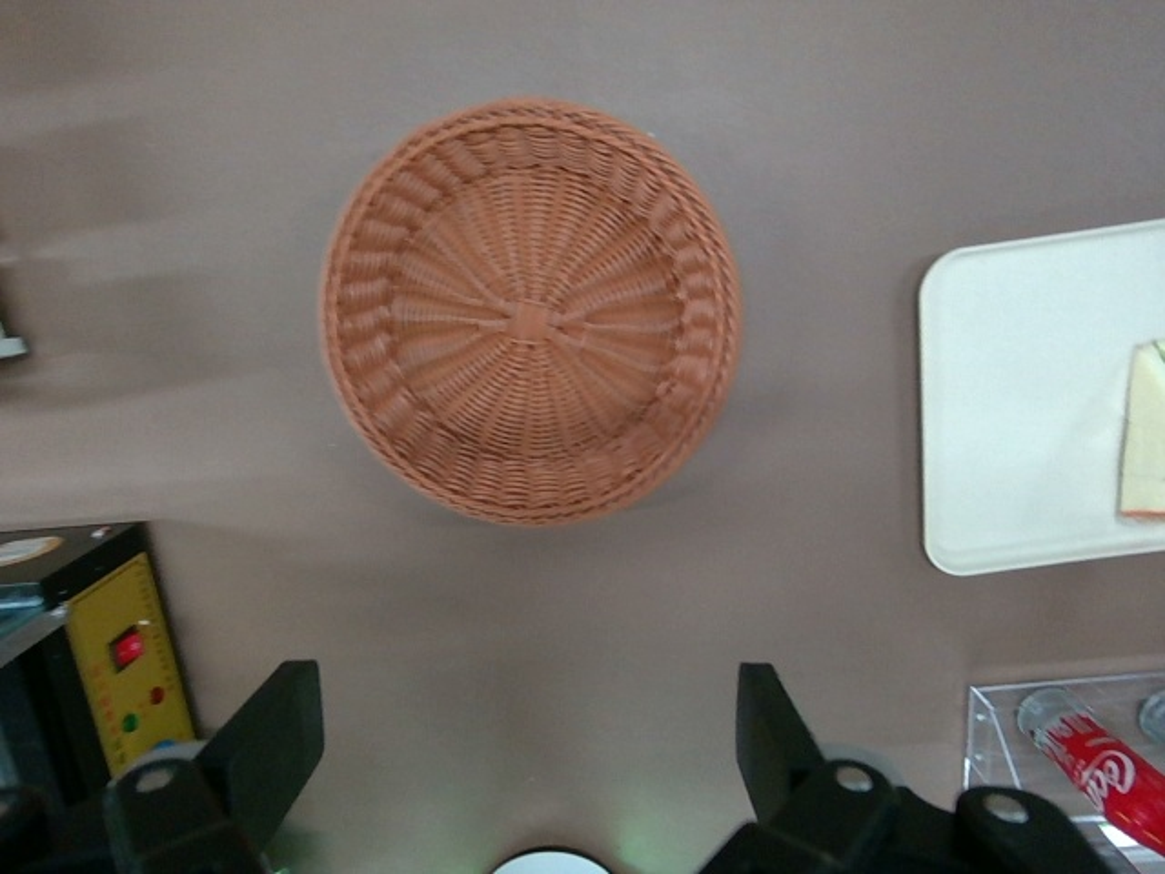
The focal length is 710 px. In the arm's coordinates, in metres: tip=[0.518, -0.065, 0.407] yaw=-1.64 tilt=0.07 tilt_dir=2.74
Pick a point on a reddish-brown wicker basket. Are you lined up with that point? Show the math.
Reddish-brown wicker basket: at (532, 290)
Going straight down, the gripper lands at: (579, 398)
Error right in the image ~ -0.035 m
Error up in the image ~ 0.083 m
Image right, in the arm's axes = (cos(yaw), sin(yaw)) = (cos(-1.64), sin(-1.64)) = (-0.069, -0.998)
Image up, in the arm's axes = (-sin(yaw), cos(yaw)) = (0.998, -0.069)
Move = error right * image right + error up * image up = -0.035 * (-0.069, -0.998) + 0.083 * (0.998, -0.069) = (0.085, 0.029) m
New position = tip + move = (0.518, -0.065) + (0.085, 0.029) = (0.603, -0.036) m
Distance to move = sqrt(0.085**2 + 0.029**2) = 0.090 m
Lined up (within 0.02 m)? 0.090 >= 0.02, so no
